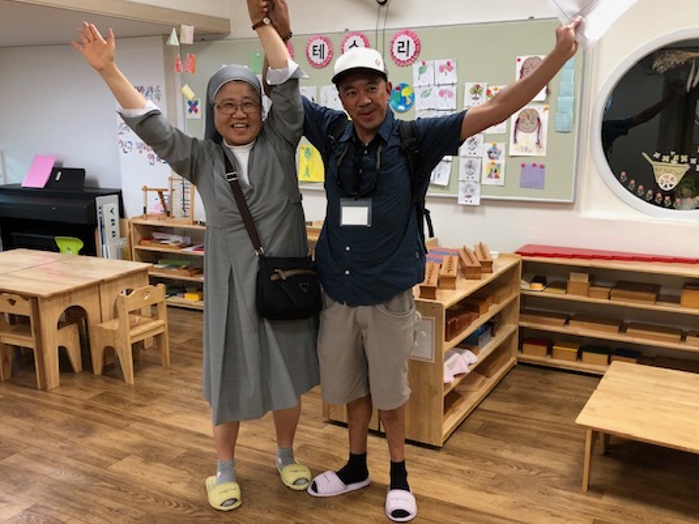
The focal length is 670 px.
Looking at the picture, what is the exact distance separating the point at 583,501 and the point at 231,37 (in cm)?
414

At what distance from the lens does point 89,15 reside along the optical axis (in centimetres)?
417

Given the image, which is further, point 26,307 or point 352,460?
point 26,307

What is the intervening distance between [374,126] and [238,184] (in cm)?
51

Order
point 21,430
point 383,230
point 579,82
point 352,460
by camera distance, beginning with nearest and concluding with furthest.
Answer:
point 383,230 → point 352,460 → point 21,430 → point 579,82

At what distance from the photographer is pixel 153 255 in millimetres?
5769

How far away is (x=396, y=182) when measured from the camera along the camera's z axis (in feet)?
7.35

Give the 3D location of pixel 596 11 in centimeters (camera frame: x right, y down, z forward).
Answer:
(70, -71, 190)

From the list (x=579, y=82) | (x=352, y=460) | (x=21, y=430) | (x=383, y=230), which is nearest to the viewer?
(x=383, y=230)

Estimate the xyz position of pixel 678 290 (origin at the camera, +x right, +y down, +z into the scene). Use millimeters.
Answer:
(1945, 170, 3927)

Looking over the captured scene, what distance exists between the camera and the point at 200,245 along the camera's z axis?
18.1ft

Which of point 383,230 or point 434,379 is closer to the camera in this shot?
point 383,230

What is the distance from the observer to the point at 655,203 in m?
3.91

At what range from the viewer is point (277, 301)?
2319 mm

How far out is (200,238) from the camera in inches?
224

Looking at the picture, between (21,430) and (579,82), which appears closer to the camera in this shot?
(21,430)

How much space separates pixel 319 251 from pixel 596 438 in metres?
1.65

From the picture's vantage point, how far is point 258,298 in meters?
2.35

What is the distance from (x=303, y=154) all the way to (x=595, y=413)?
9.95ft

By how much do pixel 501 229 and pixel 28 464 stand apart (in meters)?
3.01

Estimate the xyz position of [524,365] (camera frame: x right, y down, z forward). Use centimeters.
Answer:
(110, 65, 417)

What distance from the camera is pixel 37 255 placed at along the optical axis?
15.3 ft

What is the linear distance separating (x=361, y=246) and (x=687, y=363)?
259 centimetres
